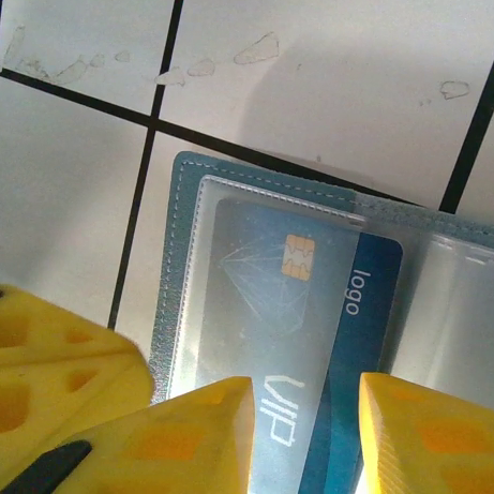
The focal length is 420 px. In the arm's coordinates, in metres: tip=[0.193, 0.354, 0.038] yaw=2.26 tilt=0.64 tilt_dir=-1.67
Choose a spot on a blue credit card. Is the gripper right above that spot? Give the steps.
Blue credit card: pixel (299, 293)
Spot straight below the gripper: (336, 372)
Gap right in the picture ≈ -0.009 m
Gap up in the picture ≈ 0.020 m
Picture right, in the arm's axes = (cos(yaw), sin(yaw)) = (cos(2.26), sin(2.26)) = (-0.636, 0.772)
Picture up, in the arm's axes = (-sin(yaw), cos(yaw)) = (-0.772, -0.636)
Move = gap right × picture right + gap up × picture up = -0.009 × (-0.636, 0.772) + 0.020 × (-0.772, -0.636) = (-0.010, -0.020) m
New position = tip + move = (0.193, 0.354) + (-0.010, -0.020) = (0.183, 0.334) m
Length of the move = √((-0.010)² + (-0.020)²) = 0.022 m
Lined up (within 0.02 m)? 0.022 ≥ 0.02, so no
